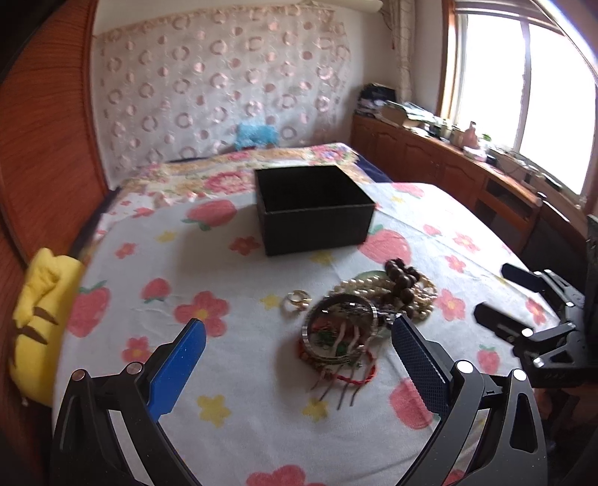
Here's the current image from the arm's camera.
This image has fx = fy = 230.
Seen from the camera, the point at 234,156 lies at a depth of 1.30 m.
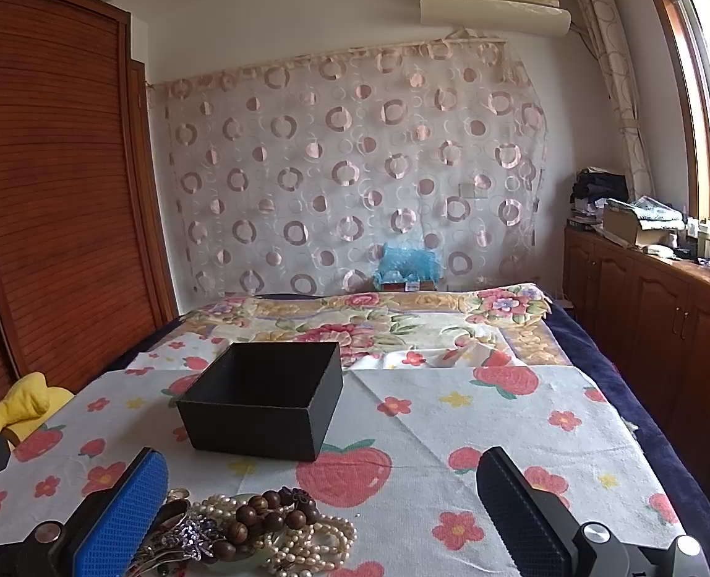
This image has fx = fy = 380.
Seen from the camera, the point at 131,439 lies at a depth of 0.34 m.
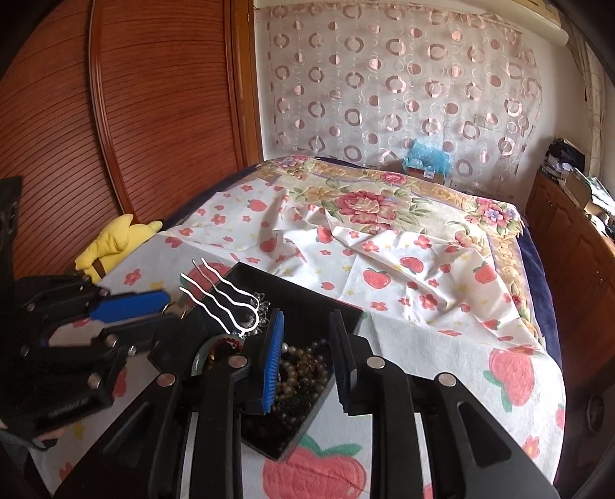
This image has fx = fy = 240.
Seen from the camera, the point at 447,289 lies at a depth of 0.59 m.
